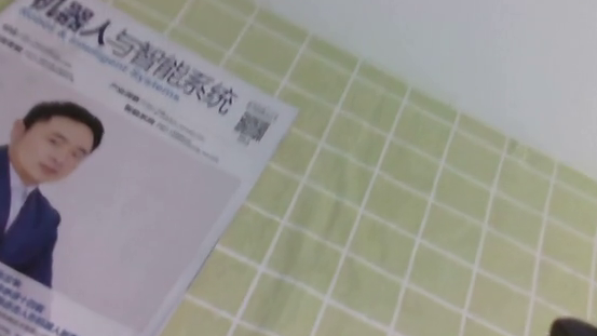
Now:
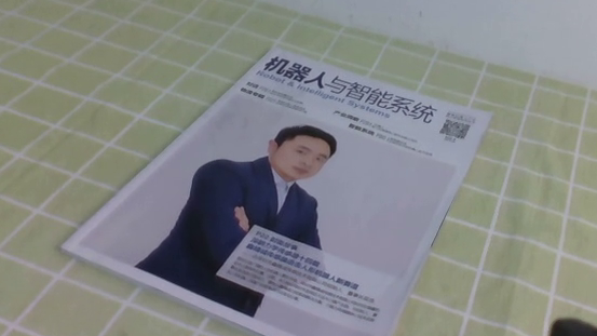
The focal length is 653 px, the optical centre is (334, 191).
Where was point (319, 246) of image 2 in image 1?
[49, 283]
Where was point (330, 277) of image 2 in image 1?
[54, 328]
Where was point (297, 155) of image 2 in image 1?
[48, 146]
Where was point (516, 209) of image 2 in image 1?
[296, 239]
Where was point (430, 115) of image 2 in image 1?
[228, 102]
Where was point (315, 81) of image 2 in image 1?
[95, 34]
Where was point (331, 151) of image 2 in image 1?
[94, 144]
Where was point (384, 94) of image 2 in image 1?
[180, 65]
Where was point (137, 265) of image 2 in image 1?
out of view
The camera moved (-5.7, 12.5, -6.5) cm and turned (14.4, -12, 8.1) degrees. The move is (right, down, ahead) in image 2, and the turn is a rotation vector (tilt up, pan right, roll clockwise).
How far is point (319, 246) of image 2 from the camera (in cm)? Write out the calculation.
Match in image 1: (49, 283)
Lens distortion: small
Without the rotation = (49, 283) rotated by (-14.4, 12, -8.1) degrees = (213, 479)
Parallax in y = 479 - 246 = 233 px
Pixels from centre = 479 - 191 = 288 px
Depth = (focal length * move down - pixels from centre * move ahead) / parallax = (653 * 12.5 - 288 * (-6.5)) / 233 = (8162.5 - (-1872)) / 233 = 10034.5 / 233 = 43.1 cm
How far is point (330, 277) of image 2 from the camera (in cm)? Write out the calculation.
Match in image 1: (54, 328)
Lens distortion: small
Without the rotation = (54, 328) rotated by (-14.4, 12, -8.1) degrees = (221, 529)
Parallax in y = 529 - 277 = 252 px
Pixels from centre = 529 - 191 = 338 px
Depth = (focal length * move down - pixels from centre * move ahead) / parallax = (653 * 12.5 - 338 * (-6.5)) / 252 = (8162.5 - (-2197)) / 252 = 10359.5 / 252 = 41.1 cm
